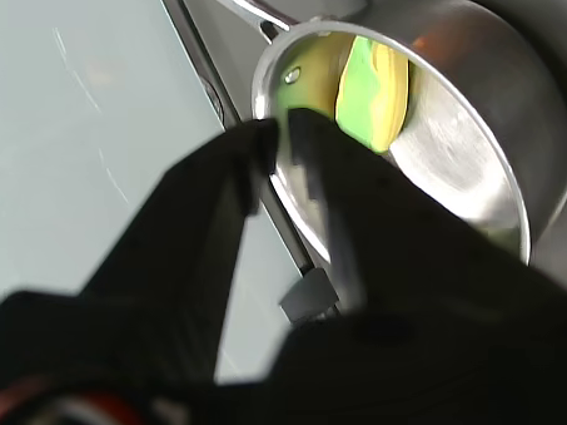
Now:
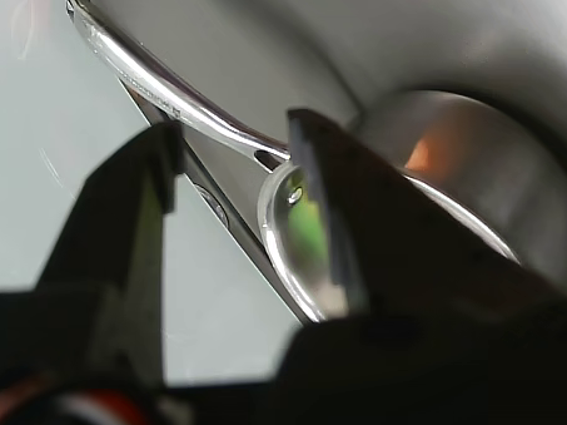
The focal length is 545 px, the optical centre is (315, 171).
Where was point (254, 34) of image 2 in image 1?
out of view
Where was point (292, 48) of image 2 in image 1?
out of view
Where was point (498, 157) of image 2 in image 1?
[497, 58]
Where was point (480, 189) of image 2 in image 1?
[473, 78]
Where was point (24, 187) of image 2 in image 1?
[30, 47]
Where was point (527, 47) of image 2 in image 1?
out of view
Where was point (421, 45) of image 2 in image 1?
out of view
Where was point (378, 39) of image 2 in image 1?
out of view
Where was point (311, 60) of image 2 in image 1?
out of view
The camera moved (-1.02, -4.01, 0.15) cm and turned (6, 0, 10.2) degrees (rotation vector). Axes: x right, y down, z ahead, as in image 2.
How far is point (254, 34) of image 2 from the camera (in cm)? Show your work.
Same point in image 1: out of view, so can't triangulate
Depth ≈ 41.4 cm
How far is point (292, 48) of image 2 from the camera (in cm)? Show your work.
Same point in image 1: out of view, so can't triangulate
Depth ≈ 39.8 cm
